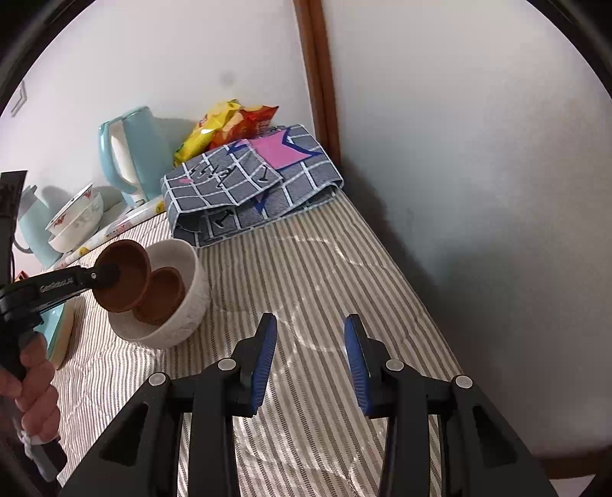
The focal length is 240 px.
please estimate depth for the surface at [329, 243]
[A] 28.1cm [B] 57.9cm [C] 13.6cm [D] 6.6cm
[A] 28.1cm
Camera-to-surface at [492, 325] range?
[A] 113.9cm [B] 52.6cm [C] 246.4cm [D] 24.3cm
[D] 24.3cm
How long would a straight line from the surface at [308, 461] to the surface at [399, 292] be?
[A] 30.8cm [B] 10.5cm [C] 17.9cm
[C] 17.9cm
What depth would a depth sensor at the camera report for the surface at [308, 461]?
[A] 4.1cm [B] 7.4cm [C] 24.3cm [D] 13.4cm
[D] 13.4cm
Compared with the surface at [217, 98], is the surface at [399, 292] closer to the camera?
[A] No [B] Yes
[B] Yes
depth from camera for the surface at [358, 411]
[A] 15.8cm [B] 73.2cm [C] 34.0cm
[A] 15.8cm
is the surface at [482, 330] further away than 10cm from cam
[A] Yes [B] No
[A] Yes
